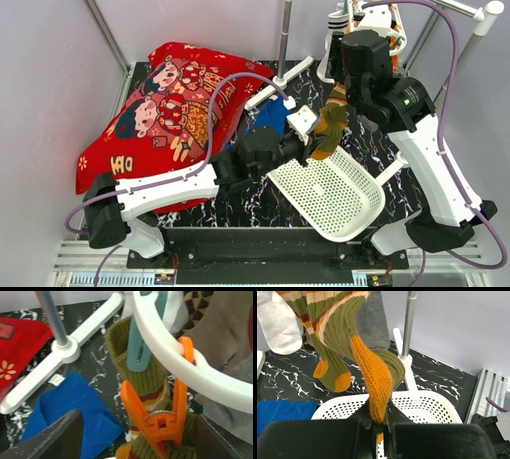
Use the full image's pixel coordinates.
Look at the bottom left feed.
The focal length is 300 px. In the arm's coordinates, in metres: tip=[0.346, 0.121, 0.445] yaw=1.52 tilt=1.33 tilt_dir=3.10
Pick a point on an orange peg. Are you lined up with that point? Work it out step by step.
Orange peg: at (158, 417)
Spot straight below the gripper: (134, 421)
Gap right in the image ≈ 0.012 m
Gap up in the image ≈ 0.003 m
Image right, in the arm's axes = (cos(yaw), sin(yaw)) = (cos(1.52), sin(1.52)) = (0.051, 0.999)
Image up, in the arm's axes = (-sin(yaw), cos(yaw)) = (-0.999, 0.051)
Move = gap right · image right + gap up · image up = 0.012 · (0.051, 0.999) + 0.003 · (-0.999, 0.051) = (-0.002, 0.012) m
New position = tip + move = (0.346, 0.121) + (-0.002, 0.012) = (0.344, 0.133) m
Length of the move = √((-0.002)² + 0.012²) = 0.012 m
Lined up (within 0.02 m)? 0.012 < 0.02, so yes
